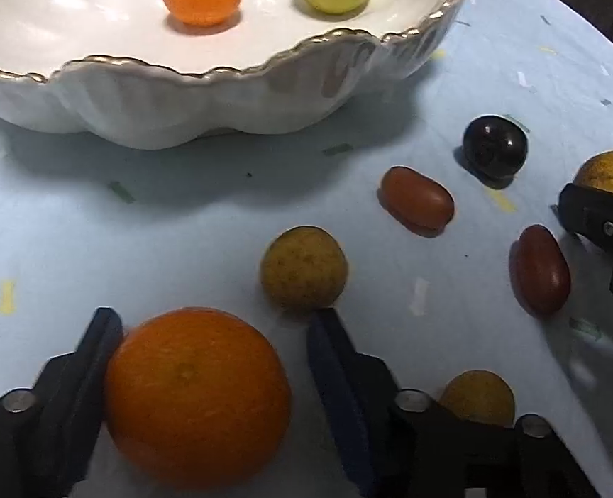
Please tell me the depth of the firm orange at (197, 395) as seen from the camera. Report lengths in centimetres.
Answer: 8.3 cm.
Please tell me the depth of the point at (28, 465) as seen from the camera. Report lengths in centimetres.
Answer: 5.7 cm.
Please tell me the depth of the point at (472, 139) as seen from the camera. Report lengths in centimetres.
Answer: 17.0 cm.
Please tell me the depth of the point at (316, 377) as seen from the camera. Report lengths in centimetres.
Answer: 11.3 cm.
